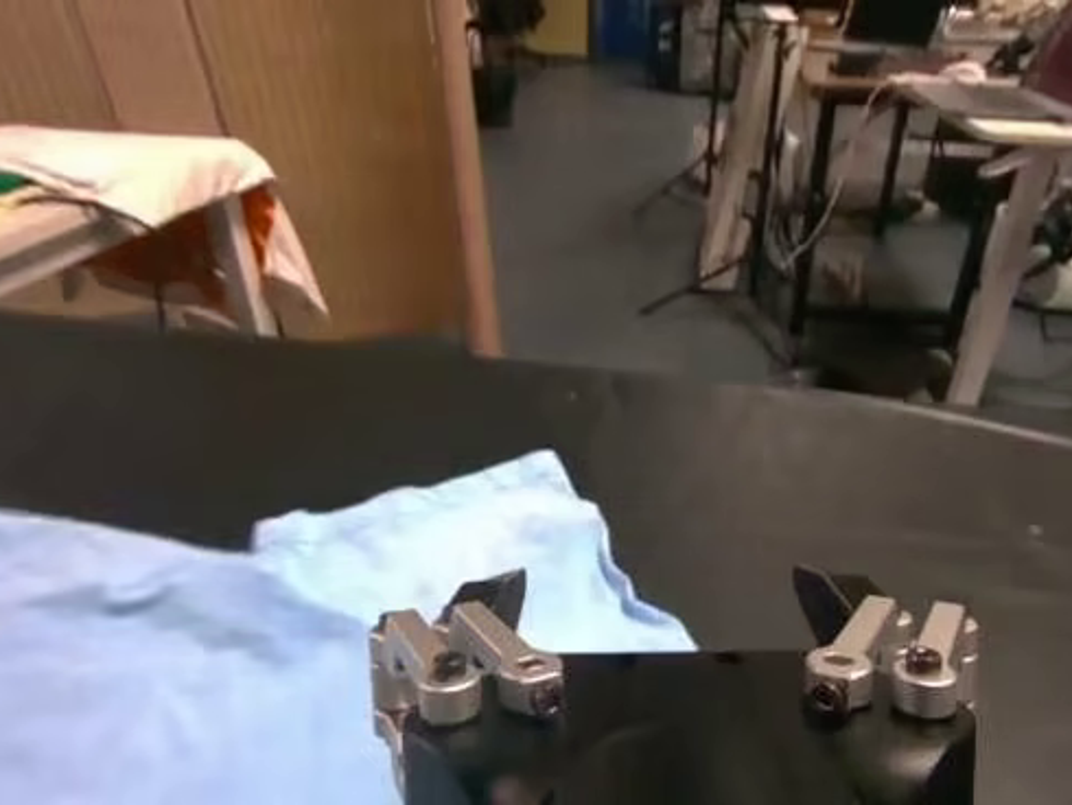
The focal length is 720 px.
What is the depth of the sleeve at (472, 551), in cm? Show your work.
True size ~ 17.7 cm
Opposite edges: (252, 551), (611, 551)
Size in pixels = 611 - 252 = 359 px
Depth = focal length * true size / size in pixels = 720 * 17.7 / 359 = 35.5 cm
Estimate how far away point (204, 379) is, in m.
0.499
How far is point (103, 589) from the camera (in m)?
0.337
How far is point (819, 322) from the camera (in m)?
2.355
